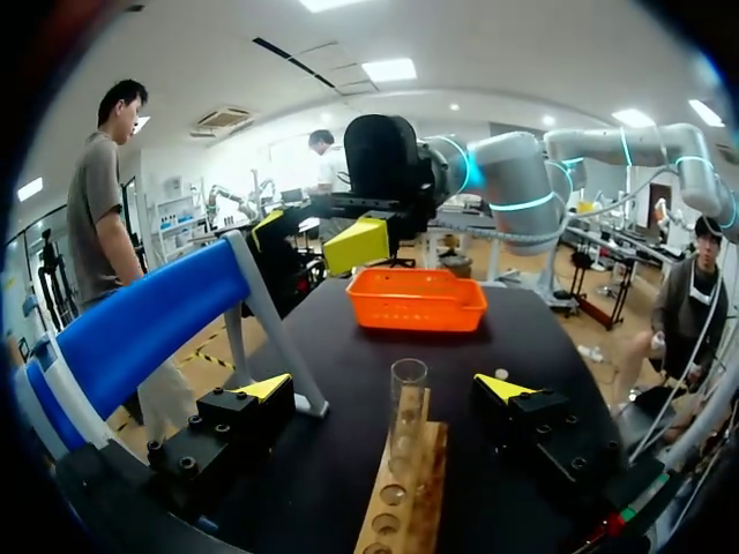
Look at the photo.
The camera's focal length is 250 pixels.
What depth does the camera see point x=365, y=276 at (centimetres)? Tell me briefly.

About 62.0 centimeters.

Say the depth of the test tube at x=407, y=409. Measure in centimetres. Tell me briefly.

Close to 14.4 centimeters.

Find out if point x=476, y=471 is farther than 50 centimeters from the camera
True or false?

false

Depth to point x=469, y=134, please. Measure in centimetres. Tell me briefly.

416.7 centimeters, roughly.

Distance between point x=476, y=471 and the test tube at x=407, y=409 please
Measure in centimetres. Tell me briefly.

Just about 20.2 centimeters.

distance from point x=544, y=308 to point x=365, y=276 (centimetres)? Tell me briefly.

Just about 49.8 centimeters.

